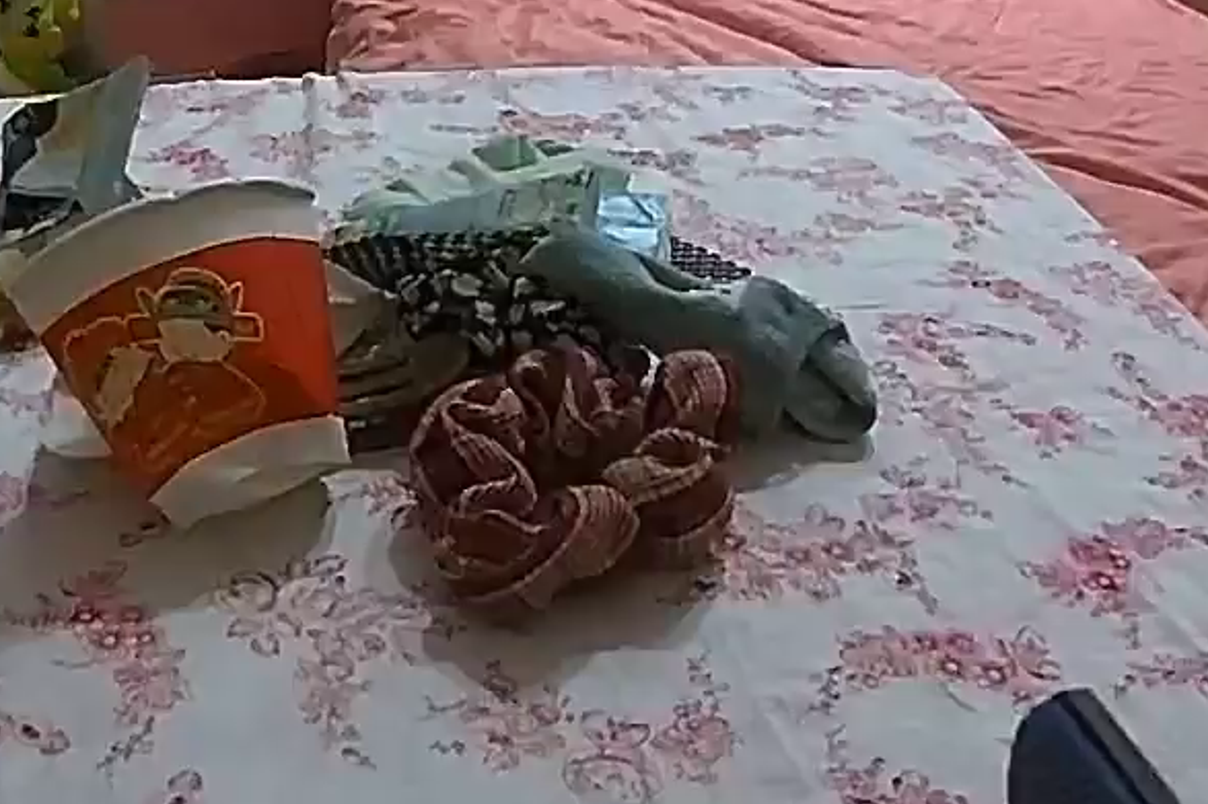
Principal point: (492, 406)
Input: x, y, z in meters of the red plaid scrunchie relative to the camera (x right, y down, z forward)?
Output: (0.018, 0.023, 0.340)
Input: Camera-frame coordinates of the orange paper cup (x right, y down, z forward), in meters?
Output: (-0.081, -0.016, 0.328)
